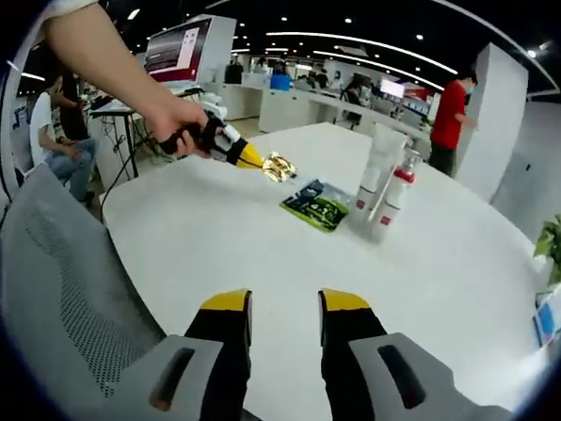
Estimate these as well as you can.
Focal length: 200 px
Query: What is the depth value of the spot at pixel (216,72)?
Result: Roughly 326.0cm from the viewpoint.
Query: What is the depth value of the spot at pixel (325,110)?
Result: Roughly 287.7cm from the viewpoint.
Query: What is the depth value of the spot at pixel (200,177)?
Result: Roughly 42.9cm from the viewpoint.
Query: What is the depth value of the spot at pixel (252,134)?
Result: Roughly 294.7cm from the viewpoint.
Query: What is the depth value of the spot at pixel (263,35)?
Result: Roughly 390.0cm from the viewpoint.
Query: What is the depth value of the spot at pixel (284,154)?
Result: Roughly 60.2cm from the viewpoint.
